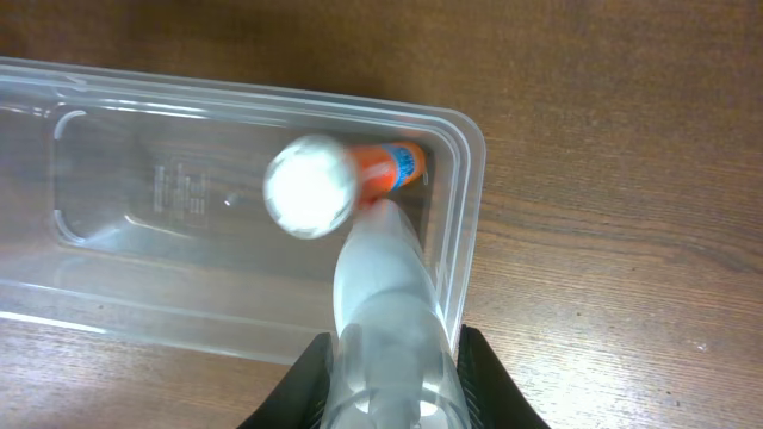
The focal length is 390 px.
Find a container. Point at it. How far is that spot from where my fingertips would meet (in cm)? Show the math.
Where the fingertips would meet: pixel (377, 355), depth: about 9.5 cm
Container: pixel (149, 256), depth: about 29.9 cm
Forward = object depth - fingertip depth = 29.9 - 9.5 = 20.4 cm
Right of the fingertips: about -17.8 cm
Down from the fingertips: about -0.1 cm
Total distance = sqrt(forward^2 + right^2 + down^2) = sqrt(20.4^2 + (-17.8)^2 + (-0.1)^2) = 27.1 cm
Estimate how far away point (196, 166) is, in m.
0.288
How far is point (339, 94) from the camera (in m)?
0.272
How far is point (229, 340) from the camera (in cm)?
30.3
